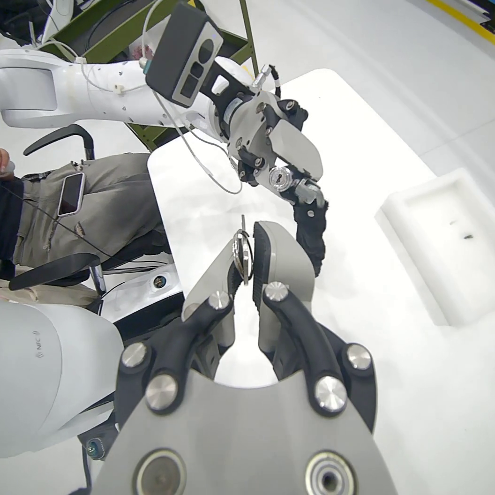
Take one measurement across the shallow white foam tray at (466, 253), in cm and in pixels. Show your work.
Real span ~ 25.3 cm
Edges: (423, 183), (494, 309)
Span in the image = sqrt((494 - 423)**2 + (309 - 183)**2) = 145 px
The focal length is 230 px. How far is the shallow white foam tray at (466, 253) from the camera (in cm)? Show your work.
Depth = focal length * real span / span in the image = 230 * 25.3 / 145 = 40.1 cm
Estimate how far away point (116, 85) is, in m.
0.290
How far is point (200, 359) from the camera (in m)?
0.073
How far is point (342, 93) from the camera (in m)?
0.579
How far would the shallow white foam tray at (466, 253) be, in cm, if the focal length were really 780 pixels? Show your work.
Depth = focal length * real span / span in the image = 780 * 25.3 / 145 = 136.1 cm
